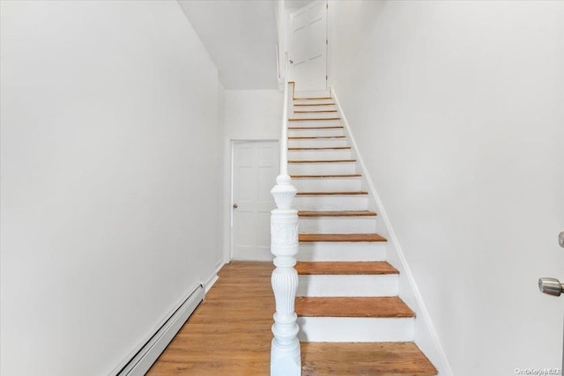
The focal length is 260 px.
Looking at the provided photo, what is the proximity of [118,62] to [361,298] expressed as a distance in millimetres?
1992

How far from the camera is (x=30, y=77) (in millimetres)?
909

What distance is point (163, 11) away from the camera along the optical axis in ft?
6.18

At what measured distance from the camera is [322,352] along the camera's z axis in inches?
55.8

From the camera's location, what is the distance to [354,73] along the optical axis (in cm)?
307

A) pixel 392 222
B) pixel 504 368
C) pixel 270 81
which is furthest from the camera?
pixel 270 81

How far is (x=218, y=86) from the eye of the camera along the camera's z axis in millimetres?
3537

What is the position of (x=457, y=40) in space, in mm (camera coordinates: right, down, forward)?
(790, -661, 1159)

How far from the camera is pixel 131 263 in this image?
4.86 ft

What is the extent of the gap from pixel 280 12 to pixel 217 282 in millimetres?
3277

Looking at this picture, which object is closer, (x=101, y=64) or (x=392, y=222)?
(x=101, y=64)

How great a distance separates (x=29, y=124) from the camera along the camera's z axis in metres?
0.90

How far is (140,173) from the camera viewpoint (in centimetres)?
159

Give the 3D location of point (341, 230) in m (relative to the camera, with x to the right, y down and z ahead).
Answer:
(0.50, 0.36, 2.19)

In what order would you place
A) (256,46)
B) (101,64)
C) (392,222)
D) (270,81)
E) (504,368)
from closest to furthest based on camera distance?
(504,368) < (101,64) < (392,222) < (256,46) < (270,81)

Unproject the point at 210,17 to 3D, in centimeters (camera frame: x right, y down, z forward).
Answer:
(-65, -156, 235)

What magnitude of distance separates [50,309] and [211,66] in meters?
2.81

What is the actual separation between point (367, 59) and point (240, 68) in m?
1.58

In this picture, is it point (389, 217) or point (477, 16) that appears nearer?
point (477, 16)

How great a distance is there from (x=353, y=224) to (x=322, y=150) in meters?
1.10

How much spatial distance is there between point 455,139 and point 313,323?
1222mm

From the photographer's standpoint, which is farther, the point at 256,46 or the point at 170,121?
the point at 256,46

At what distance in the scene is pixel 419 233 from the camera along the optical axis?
4.93 feet
